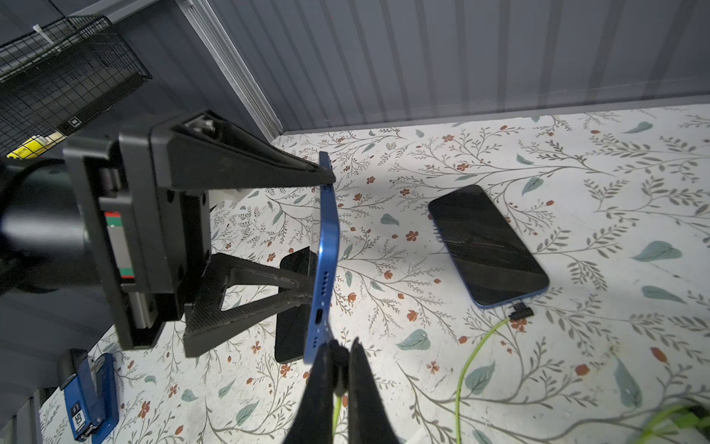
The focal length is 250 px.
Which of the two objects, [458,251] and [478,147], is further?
[478,147]

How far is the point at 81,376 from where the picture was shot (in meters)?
0.360

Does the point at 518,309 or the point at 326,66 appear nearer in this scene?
the point at 518,309

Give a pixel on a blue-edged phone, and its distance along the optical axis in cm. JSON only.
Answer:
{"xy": [326, 246], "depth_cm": 9.6}

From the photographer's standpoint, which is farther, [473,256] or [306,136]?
[306,136]

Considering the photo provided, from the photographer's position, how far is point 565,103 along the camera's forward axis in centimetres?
38.0

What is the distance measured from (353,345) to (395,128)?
18.90 inches

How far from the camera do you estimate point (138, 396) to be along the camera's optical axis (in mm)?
351

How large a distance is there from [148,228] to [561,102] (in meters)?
0.528

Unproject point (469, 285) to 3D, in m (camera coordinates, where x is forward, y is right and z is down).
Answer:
(0.260, 0.131, 0.066)

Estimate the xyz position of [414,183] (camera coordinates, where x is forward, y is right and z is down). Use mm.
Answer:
(394, 112, -52)

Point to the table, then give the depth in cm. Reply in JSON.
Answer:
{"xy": [575, 172], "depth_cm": 29.7}

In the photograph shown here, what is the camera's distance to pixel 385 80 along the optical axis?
0.495m

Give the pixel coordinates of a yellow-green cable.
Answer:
(335, 413)

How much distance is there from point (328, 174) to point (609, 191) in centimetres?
32.8

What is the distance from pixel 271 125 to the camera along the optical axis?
0.760 m

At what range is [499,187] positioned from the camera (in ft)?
1.075

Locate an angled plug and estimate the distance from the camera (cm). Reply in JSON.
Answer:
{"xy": [520, 311], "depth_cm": 23.0}

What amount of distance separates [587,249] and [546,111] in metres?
0.233

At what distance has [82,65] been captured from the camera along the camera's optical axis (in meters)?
0.434

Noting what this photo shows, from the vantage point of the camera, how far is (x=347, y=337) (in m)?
0.284

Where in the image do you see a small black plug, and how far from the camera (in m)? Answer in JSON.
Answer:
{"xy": [337, 356], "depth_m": 0.084}
